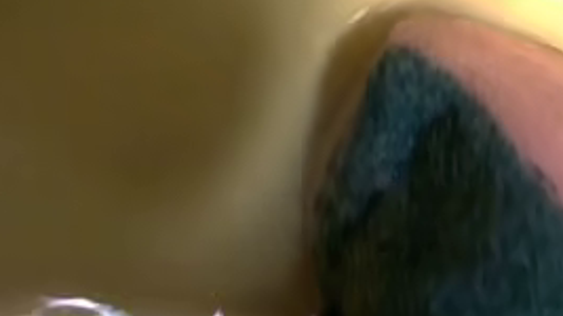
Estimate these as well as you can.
Where along the depth axis is the surface at (x=226, y=95), counting from the camera, in metres?
=> 0.09 meters
Tell me the distance between the camera and the surface at (x=241, y=161). [metres]
=> 0.09 meters
I need the actual distance from the surface at (x=241, y=279) to the surface at (x=515, y=123), not the on-screen one. [metres]
=> 0.04 meters
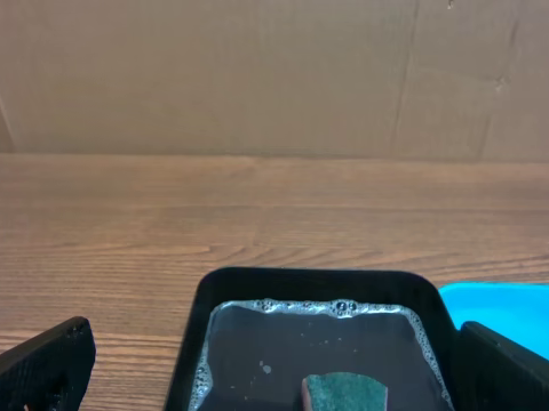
Where along the depth axis is the surface at (x=382, y=178), counting from the camera, in metres?
=> 0.55 meters
Tell me the distance between the camera and the surface at (x=15, y=128). [metres]
=> 0.63 meters
I need the actual distance from the surface at (x=109, y=219) to the surface at (x=382, y=178), not the on-screen one. [metres]
=> 0.38 meters
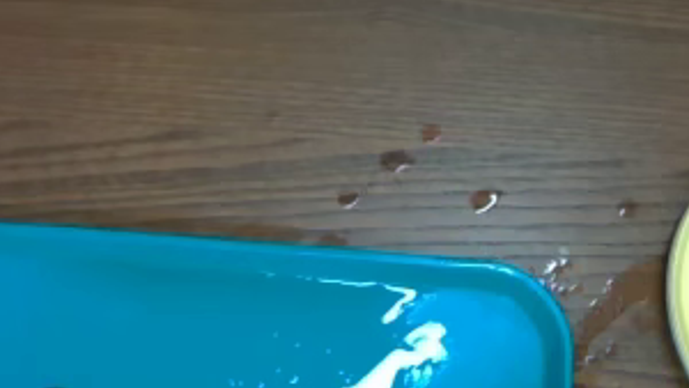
Where along the depth axis is the surface at (x=494, y=95), counting from the camera, in metres?
=> 0.45 meters
Tell me the distance between the camera and the surface at (x=184, y=120). [metres]
=> 0.47 meters
I need the actual distance from the surface at (x=393, y=164) to the surface at (x=494, y=95), not the on-screen one. [metres]
=> 0.08 meters
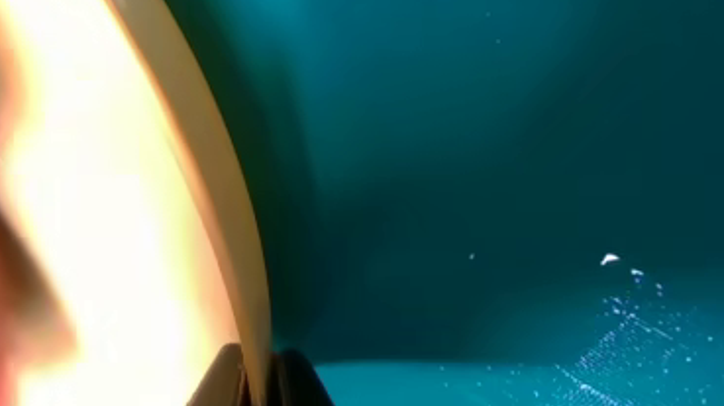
Where along the depth axis is the surface at (x=369, y=291), counting from the camera, in metres?
=> 0.10 meters
Tell me the distance between the camera and the surface at (x=22, y=346). [metres]
=> 0.12 meters
I need the actual distance from the surface at (x=312, y=391) to the surface at (x=22, y=346), not the on-screen one. [metres]
=> 0.07 meters
